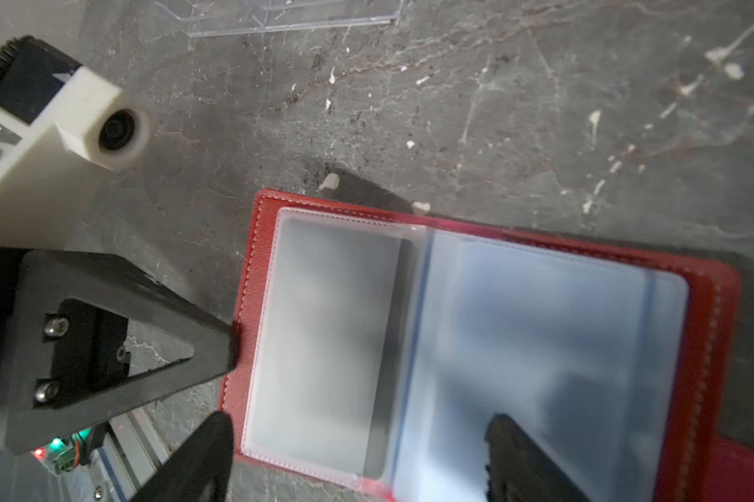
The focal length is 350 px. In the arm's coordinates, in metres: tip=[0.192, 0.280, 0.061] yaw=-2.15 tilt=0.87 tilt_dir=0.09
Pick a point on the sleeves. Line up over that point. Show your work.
Sleeves: pixel (560, 348)
Going straight down, the gripper lands at: (426, 392)
Offset right in the image: about 0.046 m
Offset up in the image: about 0.018 m
Image right, in the arm's axes = (cos(yaw), sin(yaw)) = (cos(-2.15), sin(-2.15)) = (-0.547, -0.837)
Image up, in the arm's axes = (-sin(yaw), cos(yaw)) = (0.837, -0.547)
Move = offset right * image right + offset up * image up = 0.046 * (-0.547, -0.837) + 0.018 * (0.837, -0.547) = (-0.010, -0.048) m
Goal = tip + move = (0.192, 0.280) + (-0.010, -0.048) = (0.182, 0.232) m
Distance to move = sqrt((-0.010)^2 + (-0.048)^2) = 0.049 m
Lined up before moving (within 0.02 m)? 0.049 >= 0.02, so no
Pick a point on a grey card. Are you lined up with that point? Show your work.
Grey card: pixel (331, 338)
Going straight down, the gripper lands at: (426, 392)
Offset right in the image: about -0.032 m
Offset up in the image: about 0.017 m
Image right, in the arm's axes = (cos(yaw), sin(yaw)) = (cos(-2.15), sin(-2.15)) = (-0.547, -0.837)
Image up, in the arm's axes = (-sin(yaw), cos(yaw)) = (0.837, -0.547)
Move = offset right * image right + offset up * image up = -0.032 * (-0.547, -0.837) + 0.017 * (0.837, -0.547) = (0.032, 0.017) m
Goal = tip + move = (0.192, 0.280) + (0.032, 0.017) = (0.224, 0.297) m
Distance to move = sqrt(0.032^2 + 0.017^2) = 0.036 m
Lined up (within 0.02 m)? 0.036 >= 0.02, so no
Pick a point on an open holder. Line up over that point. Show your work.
Open holder: pixel (710, 348)
Going straight down, the gripper lands at: (426, 392)
Offset right in the image: about 0.079 m
Offset up in the image: about 0.020 m
Image right, in the arm's axes = (cos(yaw), sin(yaw)) = (cos(-2.15), sin(-2.15)) = (-0.547, -0.837)
Image up, in the arm's axes = (-sin(yaw), cos(yaw)) = (0.837, -0.547)
Move = offset right * image right + offset up * image up = 0.079 * (-0.547, -0.837) + 0.020 * (0.837, -0.547) = (-0.026, -0.077) m
Goal = tip + move = (0.192, 0.280) + (-0.026, -0.077) = (0.166, 0.203) m
Distance to move = sqrt((-0.026)^2 + (-0.077)^2) = 0.081 m
Lined up before moving (within 0.02 m)? 0.081 >= 0.02, so no
